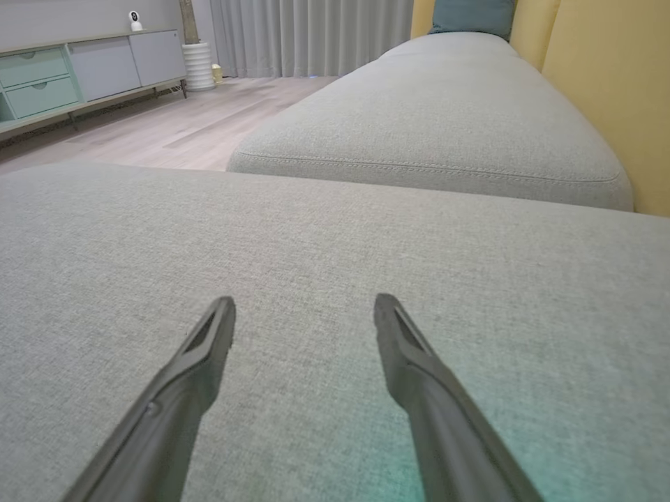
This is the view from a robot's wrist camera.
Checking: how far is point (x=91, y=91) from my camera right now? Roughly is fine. 203 cm
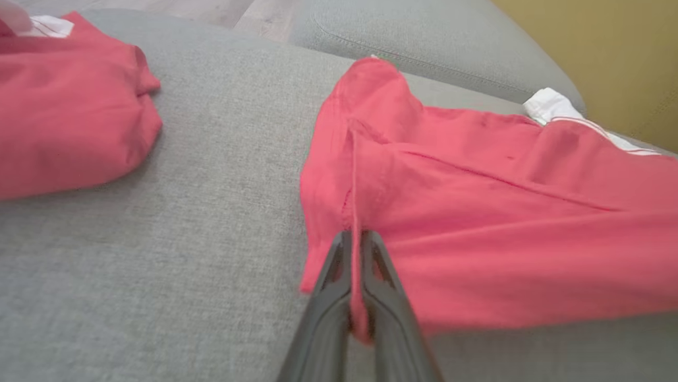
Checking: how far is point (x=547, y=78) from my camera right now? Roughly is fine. 57 cm
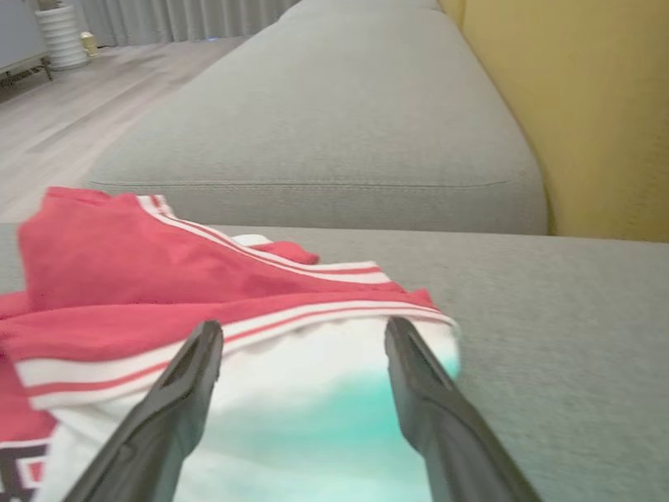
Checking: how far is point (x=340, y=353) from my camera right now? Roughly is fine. 14 cm
